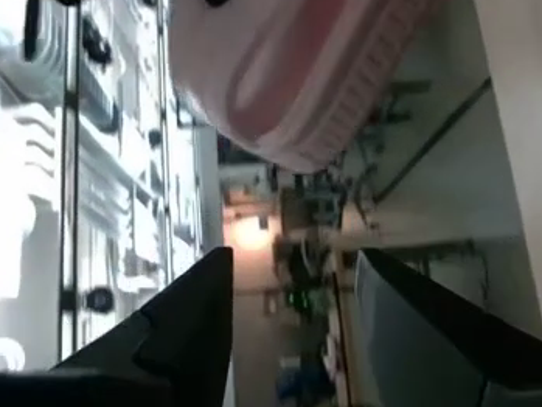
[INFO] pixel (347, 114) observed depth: 0.15 m.
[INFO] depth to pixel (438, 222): 3.63 m.
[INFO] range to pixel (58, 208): 3.50 m.
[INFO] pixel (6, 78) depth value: 3.19 m.
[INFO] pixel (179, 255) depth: 4.54 m.
